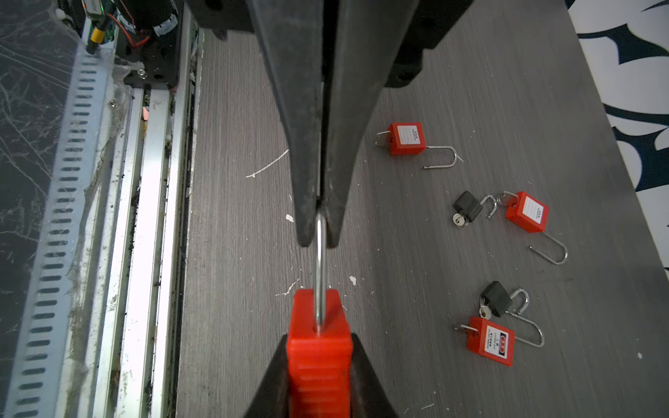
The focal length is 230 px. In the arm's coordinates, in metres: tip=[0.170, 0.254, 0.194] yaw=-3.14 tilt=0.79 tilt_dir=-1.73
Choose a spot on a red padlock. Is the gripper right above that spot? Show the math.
Red padlock: pixel (318, 314)
Spot straight below the gripper: (316, 344)
Offset right in the picture ≈ -0.002 m
Offset up in the picture ≈ 0.012 m
Picture right, in the arm's axes = (cos(yaw), sin(yaw)) = (cos(-3.14), sin(-3.14)) = (-1.000, -0.002)
Picture up, in the arm's axes = (-sin(yaw), cos(yaw)) = (0.002, -1.000)
Move = offset right * picture right + offset up * picture up = -0.002 * (-1.000, -0.002) + 0.012 * (0.002, -1.000) = (0.002, -0.012) m
New position = tip + move = (0.170, 0.254) + (0.002, -0.012) = (0.172, 0.242) m
Distance to move = sqrt(0.002^2 + (-0.012)^2) = 0.012 m
Lined up (within 0.02 m)? 0.012 < 0.02, so yes
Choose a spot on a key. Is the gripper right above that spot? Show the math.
Key: pixel (380, 139)
Spot straight below the gripper: (316, 344)
Offset right in the picture ≈ 0.122 m
Offset up in the picture ≈ 0.215 m
Picture right, in the arm's axes = (cos(yaw), sin(yaw)) = (cos(-3.14), sin(-3.14)) = (-1.000, -0.002)
Picture up, in the arm's axes = (-sin(yaw), cos(yaw)) = (0.002, -1.000)
Move = offset right * picture right + offset up * picture up = 0.122 * (-1.000, -0.002) + 0.215 * (0.002, -1.000) = (-0.122, -0.215) m
New position = tip + move = (0.170, 0.254) + (-0.122, -0.215) = (0.048, 0.039) m
Distance to move = sqrt((-0.122)^2 + (-0.215)^2) = 0.247 m
Lined up (within 0.02 m)? 0.247 >= 0.02, so no
